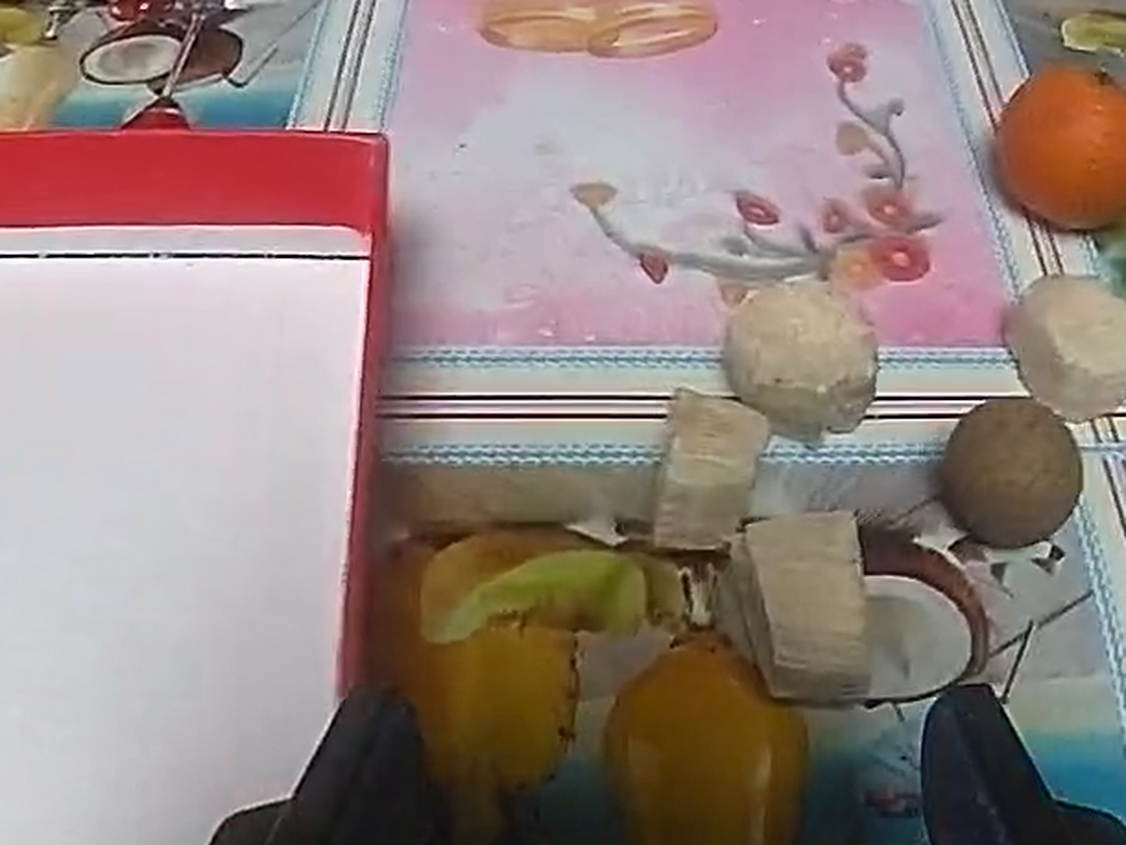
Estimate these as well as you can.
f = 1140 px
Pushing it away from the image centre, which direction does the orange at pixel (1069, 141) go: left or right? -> right
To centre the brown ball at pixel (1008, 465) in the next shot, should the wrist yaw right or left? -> right
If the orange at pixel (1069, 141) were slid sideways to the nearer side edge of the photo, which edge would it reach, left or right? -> right
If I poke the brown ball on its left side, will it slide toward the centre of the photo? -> no
